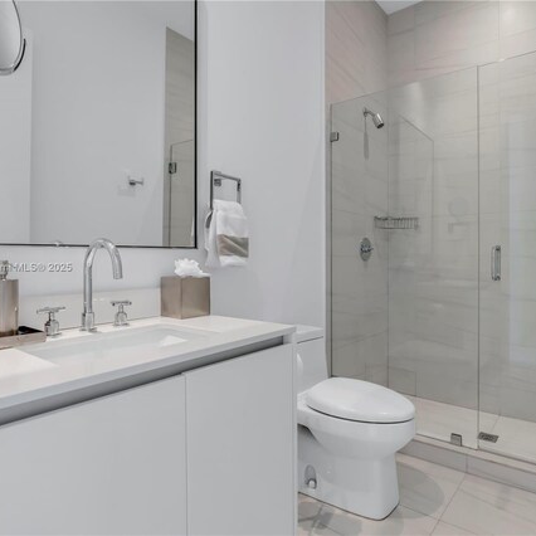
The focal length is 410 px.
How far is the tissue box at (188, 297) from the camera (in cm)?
135.3
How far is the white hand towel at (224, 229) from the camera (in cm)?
157.5
